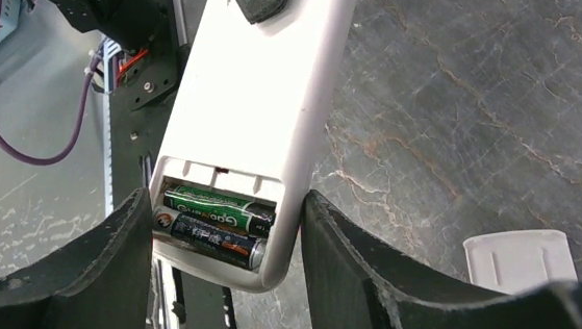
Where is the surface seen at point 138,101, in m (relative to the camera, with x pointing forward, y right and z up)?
(0.455, -0.160, 0.066)

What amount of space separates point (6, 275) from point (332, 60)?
510mm

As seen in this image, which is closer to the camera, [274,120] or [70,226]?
[274,120]

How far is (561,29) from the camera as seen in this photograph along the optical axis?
0.952 feet

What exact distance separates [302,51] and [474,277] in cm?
18.7

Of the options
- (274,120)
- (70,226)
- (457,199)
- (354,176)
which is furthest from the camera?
(70,226)

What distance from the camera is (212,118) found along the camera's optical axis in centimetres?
14.7

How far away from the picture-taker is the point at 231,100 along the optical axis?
0.481 feet

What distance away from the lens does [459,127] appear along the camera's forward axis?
0.984 ft

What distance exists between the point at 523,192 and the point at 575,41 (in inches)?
3.81

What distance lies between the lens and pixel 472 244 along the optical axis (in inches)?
10.66

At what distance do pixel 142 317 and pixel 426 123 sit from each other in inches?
9.75

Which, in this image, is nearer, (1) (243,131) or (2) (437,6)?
(1) (243,131)

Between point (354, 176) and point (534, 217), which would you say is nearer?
point (534, 217)

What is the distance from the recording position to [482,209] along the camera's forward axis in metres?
0.278

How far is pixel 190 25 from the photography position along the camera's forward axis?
1.546 feet

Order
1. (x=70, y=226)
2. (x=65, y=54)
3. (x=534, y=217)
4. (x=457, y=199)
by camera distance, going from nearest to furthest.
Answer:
(x=534, y=217) < (x=457, y=199) < (x=70, y=226) < (x=65, y=54)

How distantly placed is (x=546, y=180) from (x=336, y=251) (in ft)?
0.710

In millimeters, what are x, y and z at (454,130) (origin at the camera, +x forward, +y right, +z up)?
(301, 103, 22)

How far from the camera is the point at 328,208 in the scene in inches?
4.92

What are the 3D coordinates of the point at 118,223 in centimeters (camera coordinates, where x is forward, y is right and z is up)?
(10.7, -4.3, -1.5)

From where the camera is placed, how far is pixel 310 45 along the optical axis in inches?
5.48

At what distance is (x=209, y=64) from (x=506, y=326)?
130 mm
